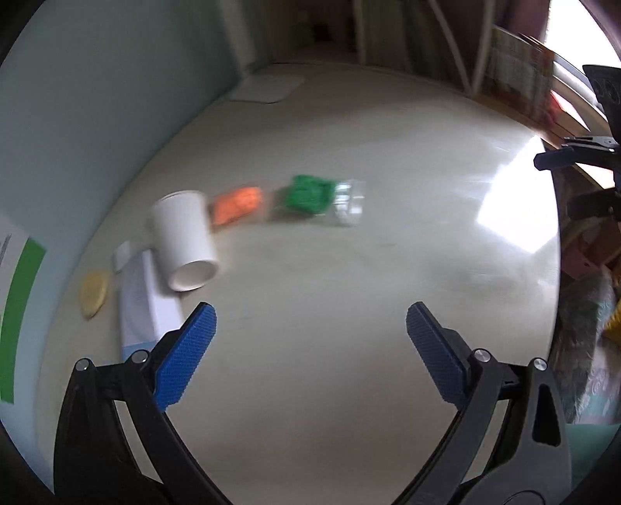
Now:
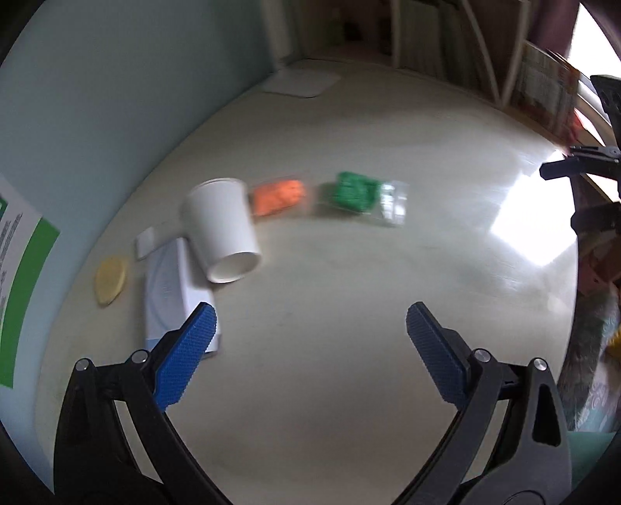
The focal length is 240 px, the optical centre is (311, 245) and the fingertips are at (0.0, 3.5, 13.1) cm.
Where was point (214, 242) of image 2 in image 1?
[173, 252]
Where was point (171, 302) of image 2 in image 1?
[143, 312]
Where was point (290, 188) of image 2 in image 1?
[247, 196]
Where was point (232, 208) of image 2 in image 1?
[191, 219]
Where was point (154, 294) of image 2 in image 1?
[128, 305]
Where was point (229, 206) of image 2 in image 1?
[187, 217]
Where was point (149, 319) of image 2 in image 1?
[125, 329]
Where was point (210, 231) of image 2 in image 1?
[170, 243]
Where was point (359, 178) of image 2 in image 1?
[313, 179]
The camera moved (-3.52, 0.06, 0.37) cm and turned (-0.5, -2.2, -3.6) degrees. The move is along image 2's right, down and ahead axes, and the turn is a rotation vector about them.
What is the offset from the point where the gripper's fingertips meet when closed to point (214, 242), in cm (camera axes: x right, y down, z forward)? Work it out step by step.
Same point in image 1: (173, 252)
Lens distortion: too large to triangulate
Depth: about 19.6 cm
Right of the camera: about -8.3 cm
Down from the camera: about -0.3 cm
Offset = (right, down, depth) - fingertips = (-8.3, -0.3, 19.6) - (0.0, 3.5, 13.1) = (-8.3, -3.8, 6.5) cm
Would the fingertips close on that exact spot? no
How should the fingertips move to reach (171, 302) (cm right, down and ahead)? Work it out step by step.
Same point in image 1: (143, 312)
Lens distortion: too large to triangulate
Depth: about 19.0 cm
Right of the camera: about -12.8 cm
Down from the camera: about 5.3 cm
Offset = (right, down, depth) - fingertips = (-12.8, 5.3, 19.0) - (0.0, 3.5, 13.1) = (-12.8, 1.8, 5.9) cm
Would the fingertips close on that exact spot? no
